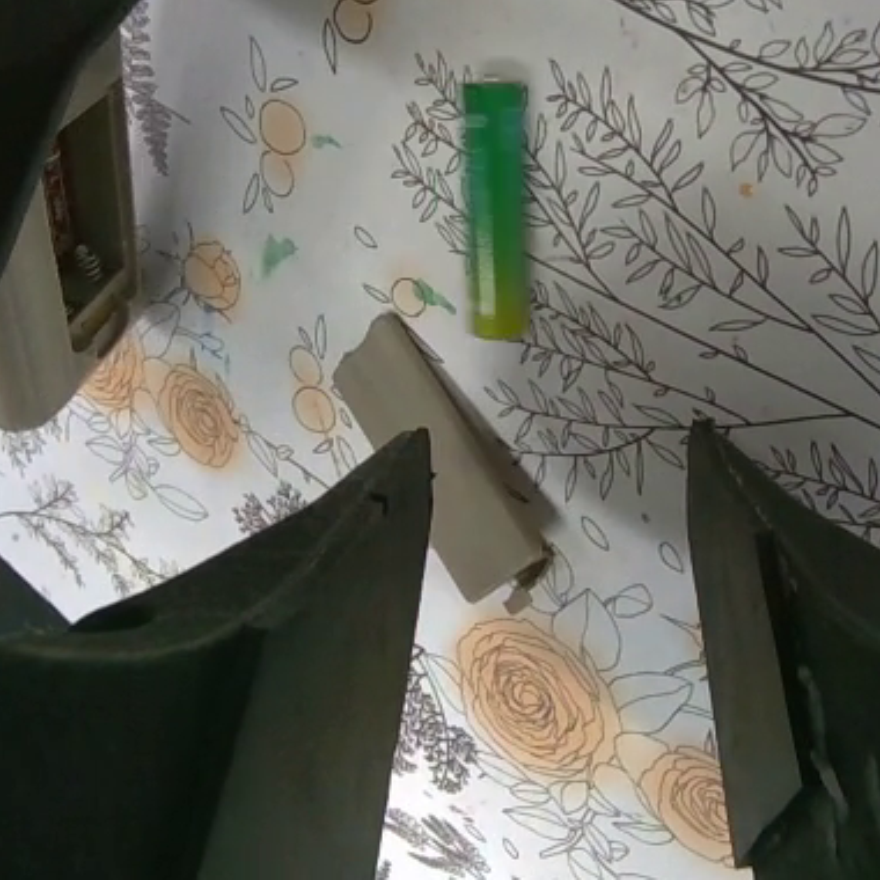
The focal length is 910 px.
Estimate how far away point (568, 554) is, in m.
0.174
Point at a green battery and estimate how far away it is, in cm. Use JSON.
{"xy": [492, 103], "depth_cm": 14.6}
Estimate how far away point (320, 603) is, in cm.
8.3
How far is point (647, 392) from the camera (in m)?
0.155
